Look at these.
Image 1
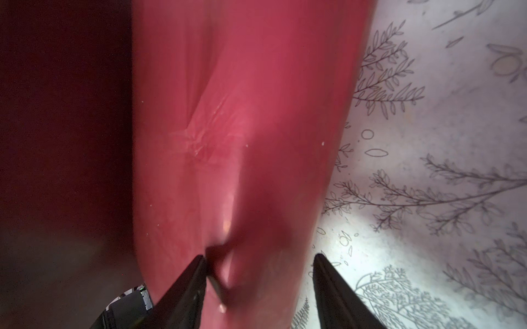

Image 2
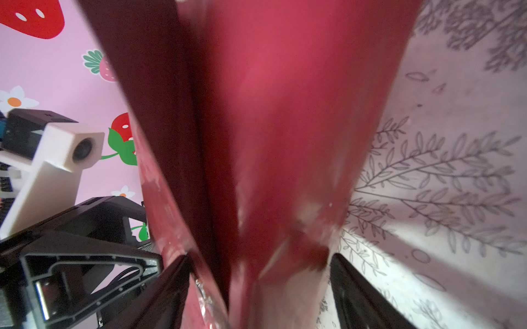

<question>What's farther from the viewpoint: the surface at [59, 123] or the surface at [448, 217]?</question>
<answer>The surface at [59, 123] is further.</answer>
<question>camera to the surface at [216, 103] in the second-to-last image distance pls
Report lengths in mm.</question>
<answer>Estimated at 70 mm.</answer>
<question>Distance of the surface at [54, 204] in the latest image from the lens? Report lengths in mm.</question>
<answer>Close to 156 mm.</answer>
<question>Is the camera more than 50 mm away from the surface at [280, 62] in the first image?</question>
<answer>Yes.</answer>
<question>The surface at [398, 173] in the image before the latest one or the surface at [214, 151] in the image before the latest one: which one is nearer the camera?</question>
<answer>The surface at [214, 151] in the image before the latest one is in front.</answer>
